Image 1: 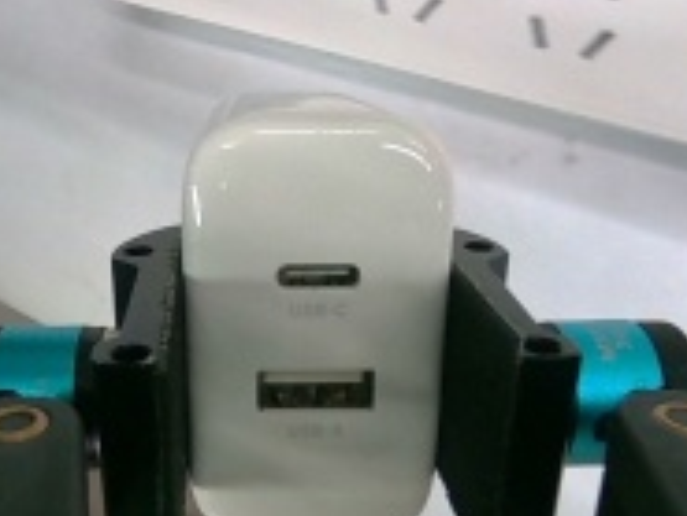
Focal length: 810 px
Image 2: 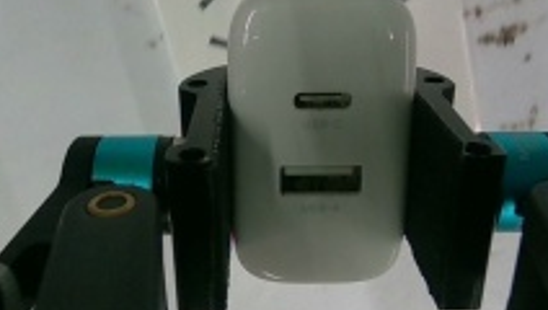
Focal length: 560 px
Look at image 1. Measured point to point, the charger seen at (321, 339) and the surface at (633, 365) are 3.4 cm apart.
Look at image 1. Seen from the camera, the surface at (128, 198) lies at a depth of 29.4 cm.
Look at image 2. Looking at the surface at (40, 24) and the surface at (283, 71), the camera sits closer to the surface at (283, 71).
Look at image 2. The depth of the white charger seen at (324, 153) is 9.8 cm.
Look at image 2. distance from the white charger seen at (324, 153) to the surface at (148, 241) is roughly 4.0 cm
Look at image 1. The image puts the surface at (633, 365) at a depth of 9.2 cm.
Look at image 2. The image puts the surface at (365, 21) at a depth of 9.1 cm.
